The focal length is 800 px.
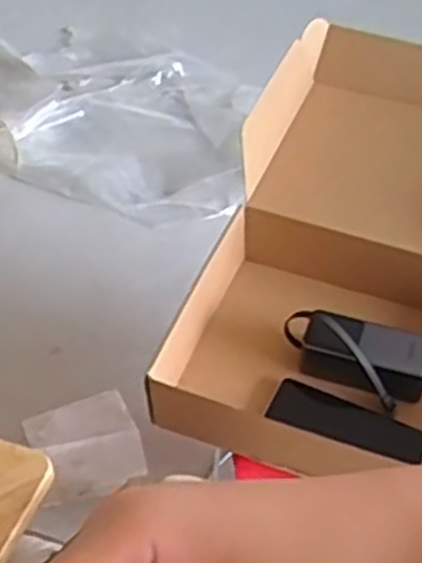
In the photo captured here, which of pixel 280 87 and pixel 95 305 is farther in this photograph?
pixel 95 305

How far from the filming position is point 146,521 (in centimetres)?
23.0

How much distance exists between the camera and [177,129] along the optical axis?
186.1cm

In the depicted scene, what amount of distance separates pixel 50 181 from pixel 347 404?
1091mm

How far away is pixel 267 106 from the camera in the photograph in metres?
0.948

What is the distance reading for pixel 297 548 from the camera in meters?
0.245

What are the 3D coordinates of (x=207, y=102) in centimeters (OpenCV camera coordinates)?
(-0.6, -42.5, 192.2)

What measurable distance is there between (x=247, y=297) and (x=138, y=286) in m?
0.686

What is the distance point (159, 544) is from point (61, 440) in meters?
1.122

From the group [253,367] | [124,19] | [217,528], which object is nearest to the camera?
[217,528]

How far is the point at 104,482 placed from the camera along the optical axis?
125.8 centimetres

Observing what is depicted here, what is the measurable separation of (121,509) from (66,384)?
1.223m

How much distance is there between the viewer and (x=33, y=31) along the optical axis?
2195mm

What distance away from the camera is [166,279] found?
5.226 ft

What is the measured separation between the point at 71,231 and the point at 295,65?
776 mm

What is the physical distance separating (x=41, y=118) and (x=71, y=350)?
2.272ft

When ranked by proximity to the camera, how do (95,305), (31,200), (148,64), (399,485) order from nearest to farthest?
(399,485)
(95,305)
(31,200)
(148,64)

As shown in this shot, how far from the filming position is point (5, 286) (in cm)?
153.2

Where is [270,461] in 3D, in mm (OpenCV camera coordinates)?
(57, 174, 754)

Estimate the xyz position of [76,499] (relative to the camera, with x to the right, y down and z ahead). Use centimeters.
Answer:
(-21.3, 34.7, 126.1)

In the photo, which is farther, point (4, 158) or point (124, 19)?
point (124, 19)

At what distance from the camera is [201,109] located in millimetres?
1914

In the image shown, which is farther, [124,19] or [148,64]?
[124,19]
